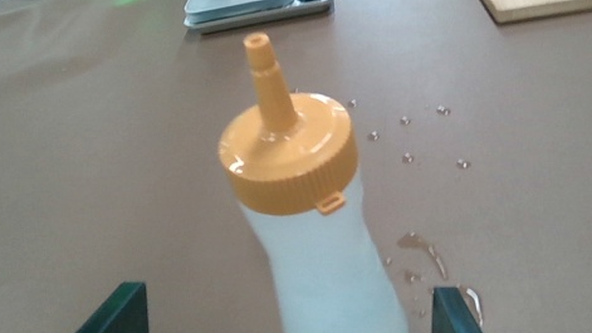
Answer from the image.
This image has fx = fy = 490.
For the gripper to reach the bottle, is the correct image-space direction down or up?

Up.

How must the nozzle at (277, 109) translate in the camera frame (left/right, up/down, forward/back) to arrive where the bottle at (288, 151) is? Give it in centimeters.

0.4 centimetres right, then 1.5 centimetres down, then 0.3 centimetres back.

